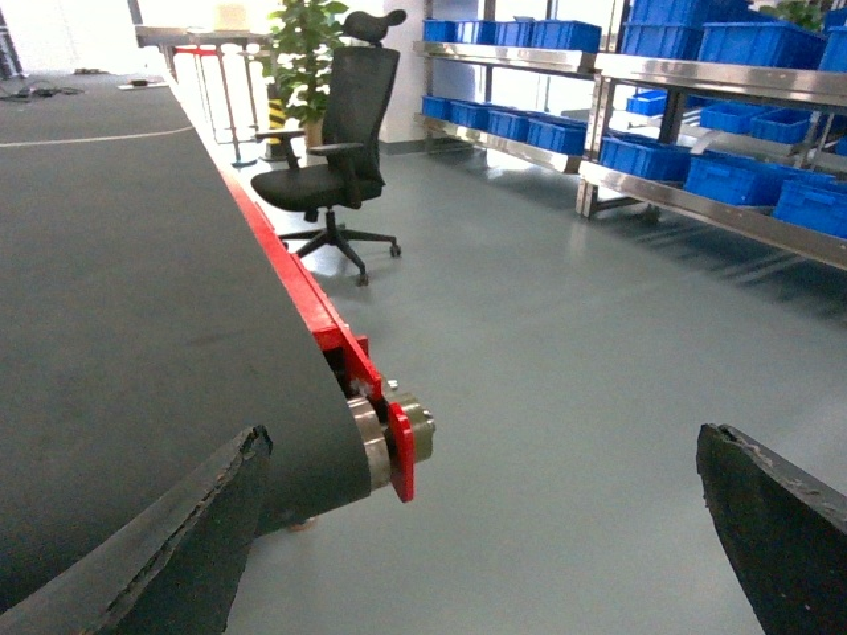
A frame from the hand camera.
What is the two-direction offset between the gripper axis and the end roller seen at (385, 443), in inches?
Move 2.1 in left and 9.5 in down.
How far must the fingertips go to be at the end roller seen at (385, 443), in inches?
It measures 14.4 in.
